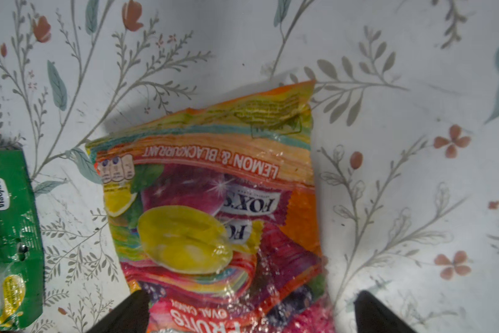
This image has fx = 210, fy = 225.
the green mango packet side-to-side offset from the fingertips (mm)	200 left
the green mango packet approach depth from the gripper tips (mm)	59
